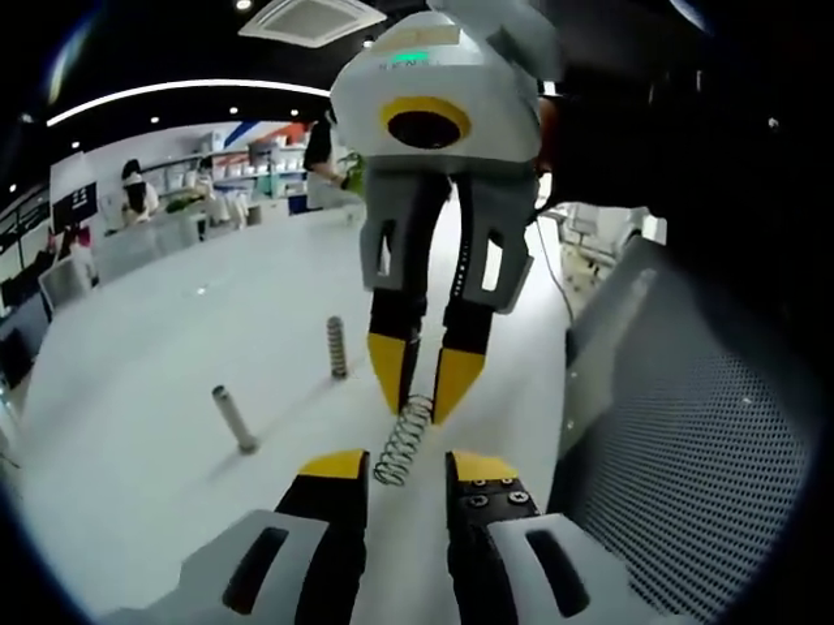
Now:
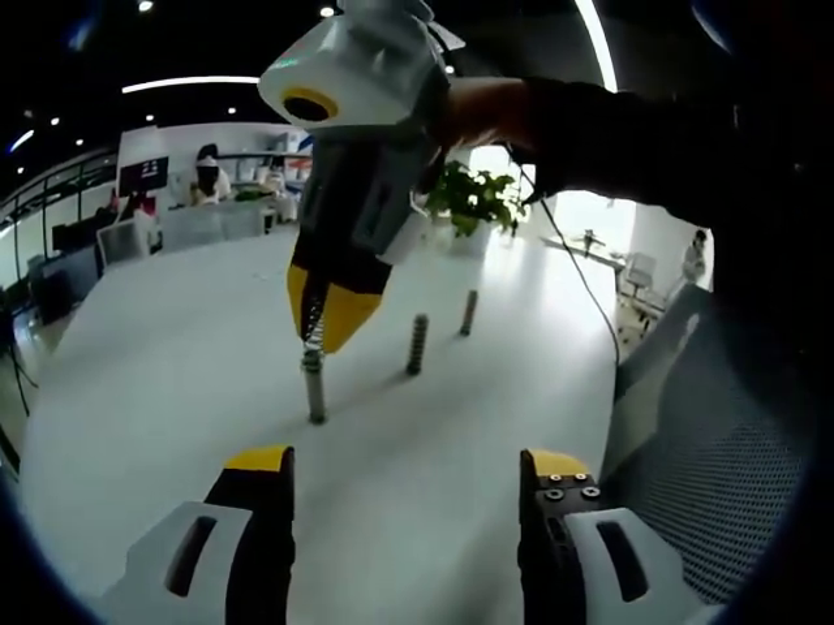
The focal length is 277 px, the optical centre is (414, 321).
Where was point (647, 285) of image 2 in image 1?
[592, 233]
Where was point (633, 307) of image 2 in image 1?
[581, 256]
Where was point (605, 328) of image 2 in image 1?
[554, 289]
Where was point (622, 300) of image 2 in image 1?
[568, 248]
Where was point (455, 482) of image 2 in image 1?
[398, 494]
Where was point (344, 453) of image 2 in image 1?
[281, 480]
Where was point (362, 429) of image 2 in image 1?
[295, 449]
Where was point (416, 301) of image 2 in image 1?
[344, 289]
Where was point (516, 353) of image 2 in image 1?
hidden
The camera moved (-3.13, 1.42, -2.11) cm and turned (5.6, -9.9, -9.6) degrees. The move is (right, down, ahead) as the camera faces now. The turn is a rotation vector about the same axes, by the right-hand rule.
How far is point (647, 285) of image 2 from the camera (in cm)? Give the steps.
In image 1: (592, 233)
Lens distortion: too large to triangulate
Depth ≈ 277.8 cm
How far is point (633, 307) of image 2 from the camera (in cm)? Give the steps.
In image 1: (581, 256)
Lens distortion: too large to triangulate
Depth ≈ 299.4 cm
